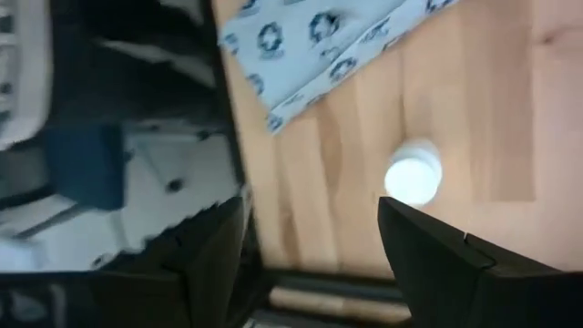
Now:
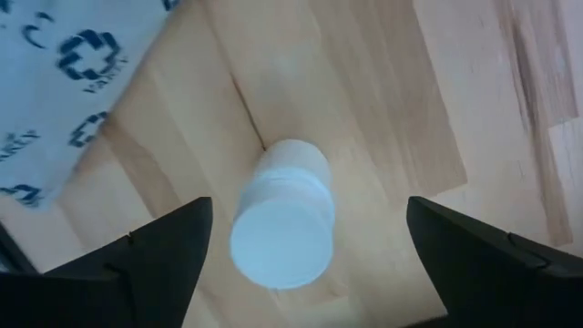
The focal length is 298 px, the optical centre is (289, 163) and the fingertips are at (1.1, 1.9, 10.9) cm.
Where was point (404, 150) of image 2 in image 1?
[495, 165]
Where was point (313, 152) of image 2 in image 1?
[435, 149]
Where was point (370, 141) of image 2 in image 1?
[473, 153]
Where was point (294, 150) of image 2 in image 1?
[425, 143]
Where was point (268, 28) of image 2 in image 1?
[433, 73]
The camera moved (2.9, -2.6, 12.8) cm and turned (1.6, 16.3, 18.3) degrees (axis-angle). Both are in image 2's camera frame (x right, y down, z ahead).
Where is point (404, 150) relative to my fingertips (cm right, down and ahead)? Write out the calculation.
Match in image 1: (495, 165)
Lens distortion: small, but the point shifts too little to triangulate reliably
Estimated depth ~ 15.7 cm
Right of the camera = (x - centre x) * depth / focal length = (404 - 289) * 15.7 / 298 = 6.1 cm
Down from the camera = (y - centre y) * depth / focal length = (150 - 163) * 15.7 / 298 = -0.7 cm
Offset = (right, down, depth) - fingertips = (6.1, -0.7, 15.7) - (1.1, 1.9, 10.9) = (5.0, -2.6, 4.8) cm
Would the fingertips close on that exact spot? no
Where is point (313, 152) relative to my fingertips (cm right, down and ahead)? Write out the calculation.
Match in image 1: (435, 149)
Lens distortion: small
Corrected for the turn = (435, 149) rotated by (-1.6, -16.3, -18.3) degrees = (332, 130)
Disparity in y = 130 - 152 = -22 px
Pixels from centre = 130 - 163 = -33 px
Depth = (focal length * move down - pixels from centre * move ahead) / disparity = (298 * (-2.6) - (-33) * 12.8) / (-22) = (-774.8 - (-422.4)) / (-22) = -352.4 / (-22) = 16.0 cm
Right of the camera = (x - centre x) * depth / focal length = (313 - 289) * 16.0 / 298 = 1.3 cm
Down from the camera = (y - centre y) * depth / focal length = (152 - 163) * 16.0 / 298 = -0.6 cm
Offset = (right, down, depth) - fingertips = (1.3, -0.6, 16.0) - (1.1, 1.9, 10.9) = (0.2, -2.5, 5.1) cm
Would the fingertips close on that exact spot? no
